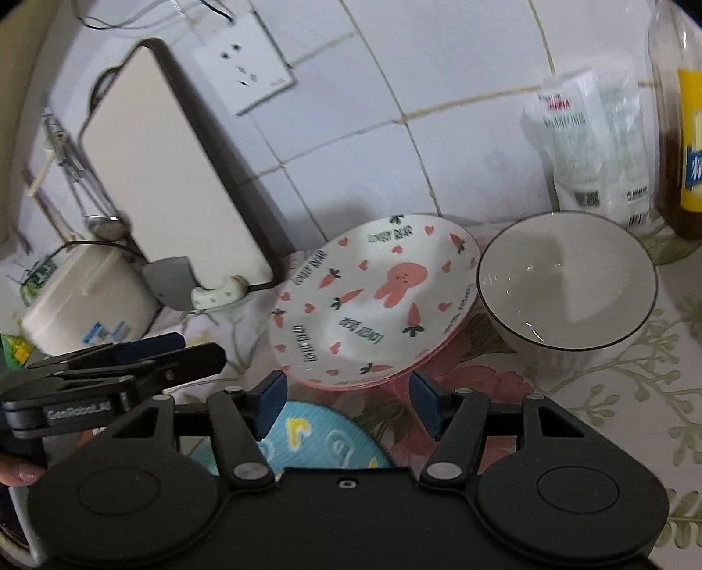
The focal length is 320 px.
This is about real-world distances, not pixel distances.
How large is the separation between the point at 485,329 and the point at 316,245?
10.23 inches

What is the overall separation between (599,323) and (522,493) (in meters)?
0.194

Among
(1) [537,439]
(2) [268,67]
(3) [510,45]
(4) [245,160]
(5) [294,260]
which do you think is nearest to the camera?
(1) [537,439]

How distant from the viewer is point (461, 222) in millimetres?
329

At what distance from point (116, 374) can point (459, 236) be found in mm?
272

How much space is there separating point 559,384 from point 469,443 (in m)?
0.152

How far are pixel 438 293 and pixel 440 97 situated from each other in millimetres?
175

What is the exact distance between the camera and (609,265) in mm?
166

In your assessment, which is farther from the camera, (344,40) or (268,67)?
(268,67)

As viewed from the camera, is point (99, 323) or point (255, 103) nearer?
point (255, 103)

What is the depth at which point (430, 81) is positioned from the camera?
0.229 m

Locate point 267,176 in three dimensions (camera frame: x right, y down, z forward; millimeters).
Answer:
(-94, -151, 361)

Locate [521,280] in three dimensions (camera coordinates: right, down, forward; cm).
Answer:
(12.3, -1.6, 20.7)

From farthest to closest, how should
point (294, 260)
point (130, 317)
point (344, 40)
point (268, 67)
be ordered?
1. point (130, 317)
2. point (294, 260)
3. point (268, 67)
4. point (344, 40)

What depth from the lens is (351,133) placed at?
29.3cm

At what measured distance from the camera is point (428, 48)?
0.671 ft

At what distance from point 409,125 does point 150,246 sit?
43.0 centimetres

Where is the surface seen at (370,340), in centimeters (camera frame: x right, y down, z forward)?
(2.0, 3.0, 26.8)

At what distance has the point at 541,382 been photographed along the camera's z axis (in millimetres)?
180

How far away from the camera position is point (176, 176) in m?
0.344

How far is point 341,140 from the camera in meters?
0.301

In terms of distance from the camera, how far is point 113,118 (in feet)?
1.000

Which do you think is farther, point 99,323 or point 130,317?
point 130,317
